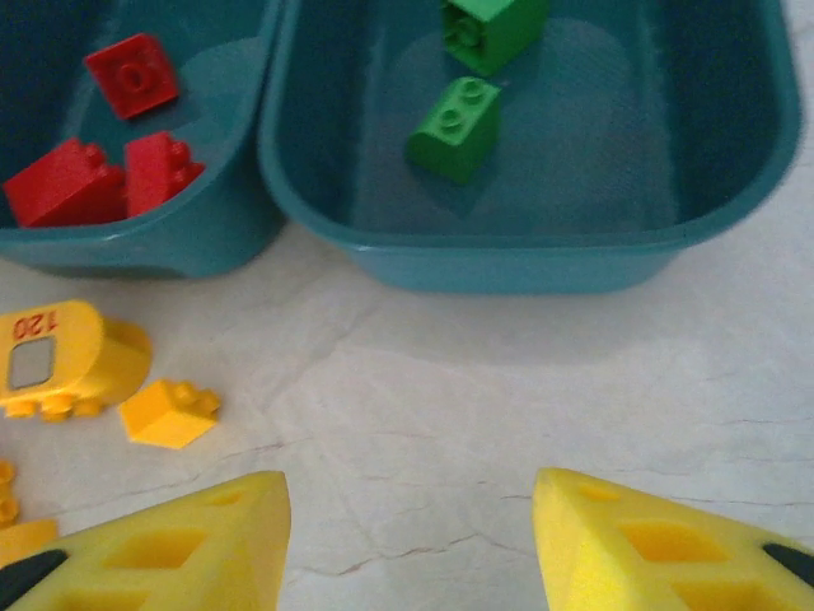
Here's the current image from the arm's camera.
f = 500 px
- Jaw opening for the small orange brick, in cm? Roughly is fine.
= 4
